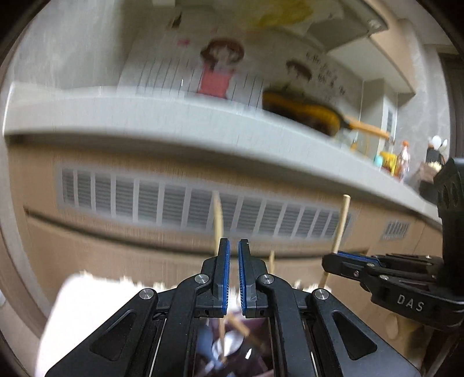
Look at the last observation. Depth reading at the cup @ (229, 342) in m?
Roughly 0.152 meters
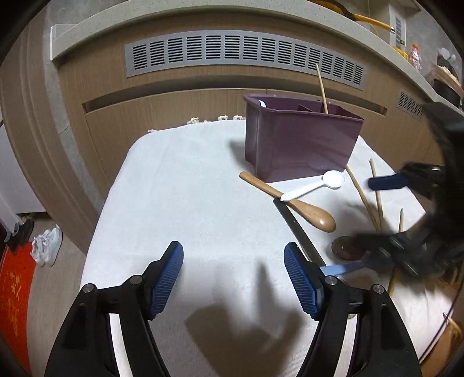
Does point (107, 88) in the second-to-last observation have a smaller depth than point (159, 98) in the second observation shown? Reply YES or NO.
NO
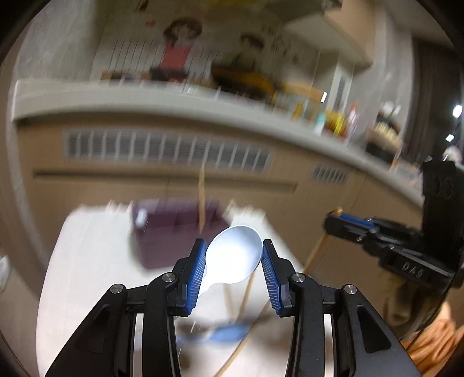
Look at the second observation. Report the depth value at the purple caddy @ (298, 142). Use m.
Roughly 0.211 meters
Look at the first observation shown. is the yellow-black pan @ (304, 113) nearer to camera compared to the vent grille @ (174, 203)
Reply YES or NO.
NO
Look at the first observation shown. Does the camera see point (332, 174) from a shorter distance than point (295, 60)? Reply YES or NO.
YES
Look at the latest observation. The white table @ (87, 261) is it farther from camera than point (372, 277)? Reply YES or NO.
NO
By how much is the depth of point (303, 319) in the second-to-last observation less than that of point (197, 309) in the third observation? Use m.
0.146 meters
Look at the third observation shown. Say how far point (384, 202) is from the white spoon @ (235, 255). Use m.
Roughly 0.850 meters
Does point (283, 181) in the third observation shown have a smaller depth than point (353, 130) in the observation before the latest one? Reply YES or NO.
NO
